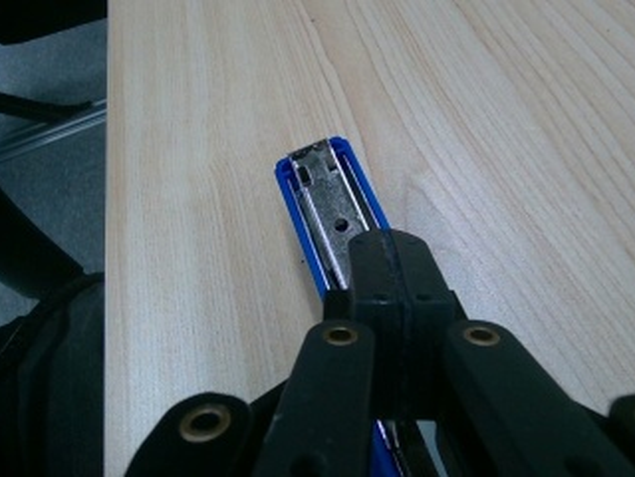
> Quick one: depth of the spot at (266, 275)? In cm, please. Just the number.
16.2
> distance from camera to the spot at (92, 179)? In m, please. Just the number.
1.145
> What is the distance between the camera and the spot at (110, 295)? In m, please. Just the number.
0.177
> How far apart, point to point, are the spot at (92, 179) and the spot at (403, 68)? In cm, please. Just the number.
113.7
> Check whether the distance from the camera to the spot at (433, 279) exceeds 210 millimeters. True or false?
false
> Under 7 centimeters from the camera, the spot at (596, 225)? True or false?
false
